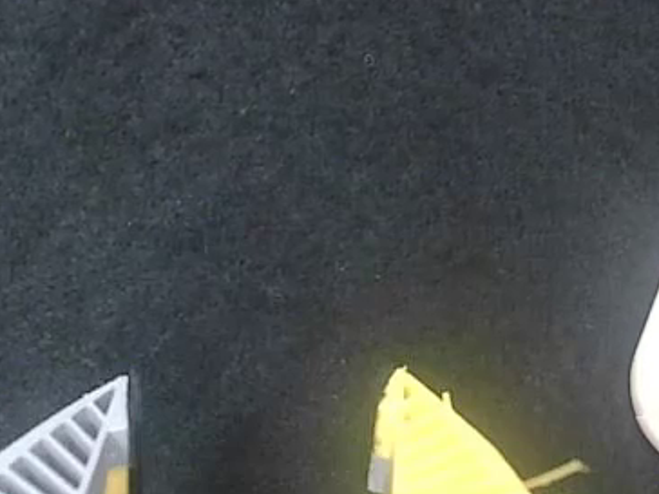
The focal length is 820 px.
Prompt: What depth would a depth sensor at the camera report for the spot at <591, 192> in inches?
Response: 8.2 inches

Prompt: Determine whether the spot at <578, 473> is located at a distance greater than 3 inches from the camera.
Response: Yep

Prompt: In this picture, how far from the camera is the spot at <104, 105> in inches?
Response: 7.1 inches

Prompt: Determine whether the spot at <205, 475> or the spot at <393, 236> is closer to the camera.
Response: The spot at <205, 475>

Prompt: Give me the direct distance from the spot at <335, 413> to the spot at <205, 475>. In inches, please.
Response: 1.2 inches

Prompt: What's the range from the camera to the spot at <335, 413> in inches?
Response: 6.9 inches

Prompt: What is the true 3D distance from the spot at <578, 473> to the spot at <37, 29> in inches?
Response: 6.1 inches

